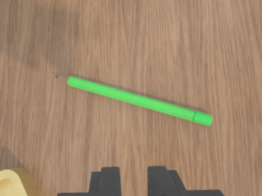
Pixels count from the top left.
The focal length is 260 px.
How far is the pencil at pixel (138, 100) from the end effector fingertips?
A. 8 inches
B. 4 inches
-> B
